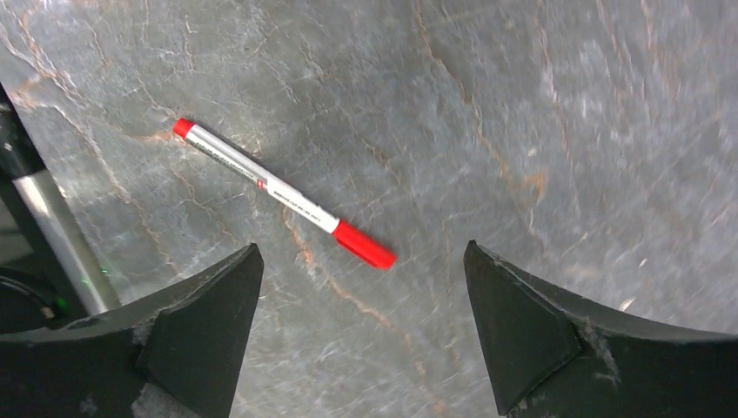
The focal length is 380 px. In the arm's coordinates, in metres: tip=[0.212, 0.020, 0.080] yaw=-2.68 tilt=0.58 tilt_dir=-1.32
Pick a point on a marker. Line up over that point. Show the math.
Marker: at (359, 244)
Spot straight below the gripper: (346, 197)
Error right in the picture ~ 0.006 m
Error up in the picture ~ -0.026 m
Picture right, in the arm's axes = (cos(yaw), sin(yaw)) = (cos(-2.68), sin(-2.68)) = (-0.895, -0.445)
Picture up, in the arm's axes = (-sin(yaw), cos(yaw)) = (0.445, -0.895)
Move = error right * picture right + error up * picture up = 0.006 * (-0.895, -0.445) + (-0.026) * (0.445, -0.895) = (-0.017, 0.021) m
Target = tip + move = (0.212, 0.020) + (-0.017, 0.021) = (0.195, 0.041) m
Distance to move = sqrt((-0.017)**2 + 0.021**2) = 0.027 m
Already lined up (within 0.02 m)? 0.027 >= 0.02, so no
